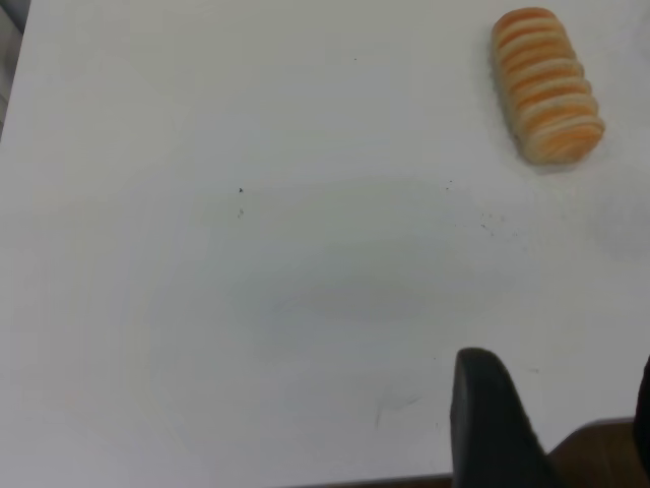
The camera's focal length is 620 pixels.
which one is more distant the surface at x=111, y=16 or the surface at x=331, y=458 The surface at x=111, y=16
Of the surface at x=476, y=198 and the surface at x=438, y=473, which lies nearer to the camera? The surface at x=438, y=473
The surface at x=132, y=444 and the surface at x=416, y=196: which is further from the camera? The surface at x=416, y=196
